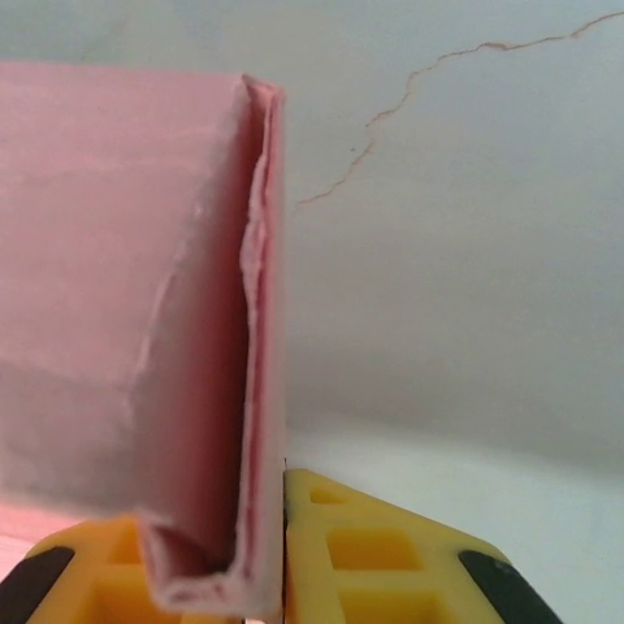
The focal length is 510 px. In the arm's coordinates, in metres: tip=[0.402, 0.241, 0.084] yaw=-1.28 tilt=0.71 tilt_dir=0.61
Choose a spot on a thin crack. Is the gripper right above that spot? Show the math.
Thin crack: at (498, 46)
Spot straight below the gripper: (320, 463)
Offset right in the image ≈ 0.060 m
Offset up in the image ≈ 0.132 m
Image right, in the arm's axes = (cos(yaw), sin(yaw)) = (cos(-1.28), sin(-1.28)) = (0.287, -0.958)
Image up, in the arm's axes = (-sin(yaw), cos(yaw)) = (0.958, 0.287)
Move = offset right × image right + offset up × image up = 0.060 × (0.287, -0.958) + 0.132 × (0.958, 0.287) = (0.144, -0.020) m
New position = tip + move = (0.402, 0.241) + (0.144, -0.020) = (0.546, 0.221) m
Distance to move = √(0.144² + (-0.020)²) = 0.145 m
Lined up (within 0.02 m)? 0.145 ≥ 0.02, so no
